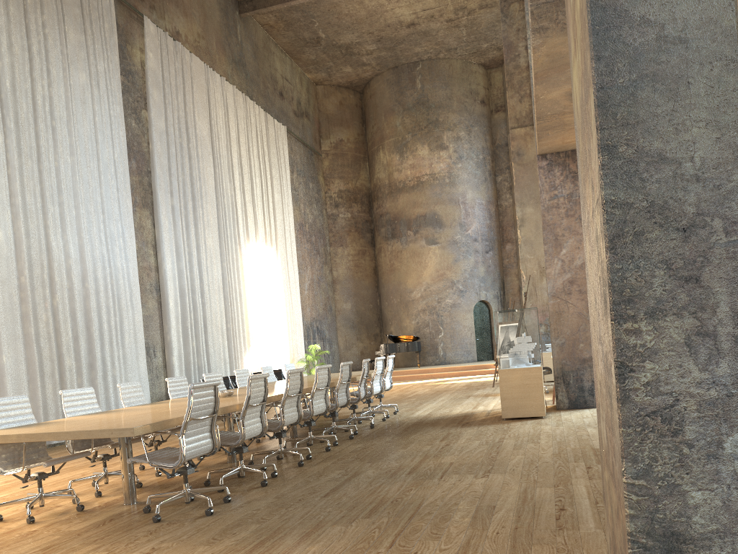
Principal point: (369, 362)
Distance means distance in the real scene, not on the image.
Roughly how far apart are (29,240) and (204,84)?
25.4 ft

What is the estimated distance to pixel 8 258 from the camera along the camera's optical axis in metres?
9.61

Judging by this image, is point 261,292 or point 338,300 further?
point 338,300

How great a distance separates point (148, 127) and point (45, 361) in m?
6.17

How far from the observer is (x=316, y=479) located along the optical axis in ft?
19.4

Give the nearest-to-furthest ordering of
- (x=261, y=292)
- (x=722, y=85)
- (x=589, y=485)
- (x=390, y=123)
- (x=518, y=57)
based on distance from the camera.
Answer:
(x=722, y=85) → (x=589, y=485) → (x=518, y=57) → (x=261, y=292) → (x=390, y=123)

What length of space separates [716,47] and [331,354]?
874 inches

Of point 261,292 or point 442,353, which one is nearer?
point 261,292

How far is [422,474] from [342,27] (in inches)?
744

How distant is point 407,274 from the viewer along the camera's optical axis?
78.6 feet

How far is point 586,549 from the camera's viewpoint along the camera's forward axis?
340 centimetres

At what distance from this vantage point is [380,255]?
82.7 ft

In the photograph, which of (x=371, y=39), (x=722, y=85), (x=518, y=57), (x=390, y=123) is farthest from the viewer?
(x=390, y=123)

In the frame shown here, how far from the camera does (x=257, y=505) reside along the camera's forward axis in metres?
5.07

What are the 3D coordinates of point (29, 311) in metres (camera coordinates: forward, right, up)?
(9.86, -5.28, 0.79)

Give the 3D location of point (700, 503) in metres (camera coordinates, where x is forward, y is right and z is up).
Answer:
(2.09, 1.10, -0.46)

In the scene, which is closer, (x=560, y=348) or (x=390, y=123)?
(x=560, y=348)

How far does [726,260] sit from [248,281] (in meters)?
16.1

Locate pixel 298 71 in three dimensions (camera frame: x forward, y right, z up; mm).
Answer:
(22858, -2562, 10491)

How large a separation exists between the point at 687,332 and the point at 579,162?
1324 mm

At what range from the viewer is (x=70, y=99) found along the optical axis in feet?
36.4

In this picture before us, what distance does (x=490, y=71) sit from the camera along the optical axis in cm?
2454

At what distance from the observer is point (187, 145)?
48.9ft
